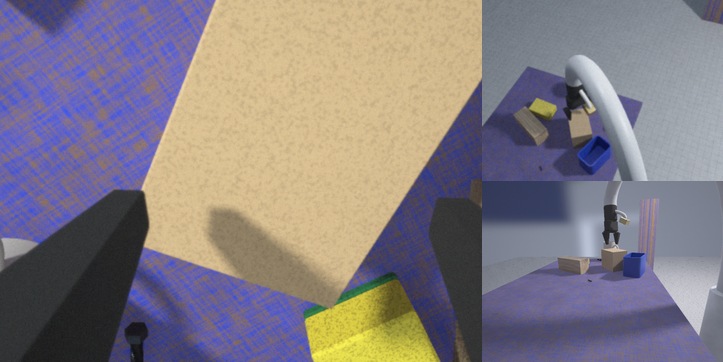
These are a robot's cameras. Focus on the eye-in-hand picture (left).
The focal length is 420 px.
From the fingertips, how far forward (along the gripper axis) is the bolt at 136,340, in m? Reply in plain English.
Looking down the gripper's axis, the fingertips are behind the bolt at 136,340 by 0.079 m.
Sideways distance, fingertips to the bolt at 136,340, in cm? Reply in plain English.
Laterally, the bolt at 136,340 lies away from the gripper tips by 8.6 cm left.
